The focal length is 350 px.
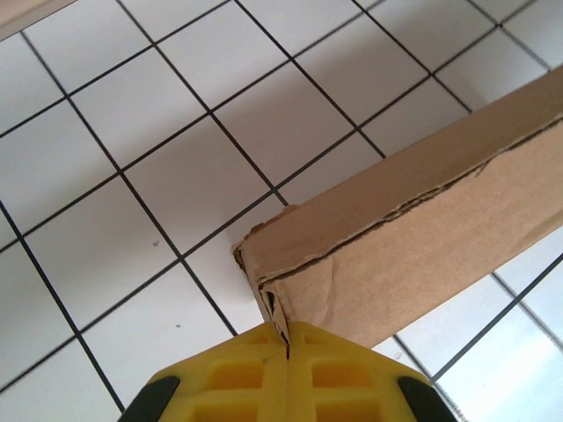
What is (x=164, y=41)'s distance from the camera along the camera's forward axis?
0.354 m

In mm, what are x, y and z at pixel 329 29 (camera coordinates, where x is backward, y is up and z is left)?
(-360, 191, -52)

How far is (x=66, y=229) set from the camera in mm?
300

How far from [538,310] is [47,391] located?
396mm

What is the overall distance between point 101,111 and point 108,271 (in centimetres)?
15.5

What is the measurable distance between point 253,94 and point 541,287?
0.306m

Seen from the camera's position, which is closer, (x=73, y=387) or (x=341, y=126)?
(x=73, y=387)

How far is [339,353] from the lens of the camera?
7.3cm

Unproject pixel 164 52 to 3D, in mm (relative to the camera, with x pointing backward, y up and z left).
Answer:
(-350, 163, 117)

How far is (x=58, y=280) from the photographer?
288 mm

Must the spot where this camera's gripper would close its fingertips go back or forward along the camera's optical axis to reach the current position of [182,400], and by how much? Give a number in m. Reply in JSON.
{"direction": "back", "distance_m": 0.036}

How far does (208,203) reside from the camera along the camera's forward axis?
0.307 meters

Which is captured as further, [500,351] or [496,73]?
[496,73]

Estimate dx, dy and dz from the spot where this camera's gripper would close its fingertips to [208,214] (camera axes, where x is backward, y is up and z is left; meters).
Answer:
(-0.211, 0.033, 0.063)

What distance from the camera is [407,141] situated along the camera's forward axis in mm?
325

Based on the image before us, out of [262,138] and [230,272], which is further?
[262,138]

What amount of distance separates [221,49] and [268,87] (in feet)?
0.216

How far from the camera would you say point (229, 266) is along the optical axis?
29.2 cm

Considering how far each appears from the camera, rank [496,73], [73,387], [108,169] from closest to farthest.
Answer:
[73,387], [108,169], [496,73]

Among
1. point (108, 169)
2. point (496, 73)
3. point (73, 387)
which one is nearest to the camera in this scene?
point (73, 387)

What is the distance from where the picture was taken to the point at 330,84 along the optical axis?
341mm

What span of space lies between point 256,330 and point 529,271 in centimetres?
30.1

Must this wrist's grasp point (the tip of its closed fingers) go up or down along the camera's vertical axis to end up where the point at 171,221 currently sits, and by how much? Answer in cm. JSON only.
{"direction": "up", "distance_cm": 2.6}

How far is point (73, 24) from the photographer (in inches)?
14.13

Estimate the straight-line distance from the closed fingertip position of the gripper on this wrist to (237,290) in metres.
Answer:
0.199

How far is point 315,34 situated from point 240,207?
7.85 inches

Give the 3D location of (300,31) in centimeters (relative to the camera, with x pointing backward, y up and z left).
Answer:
(-35.9, 18.9, -2.1)
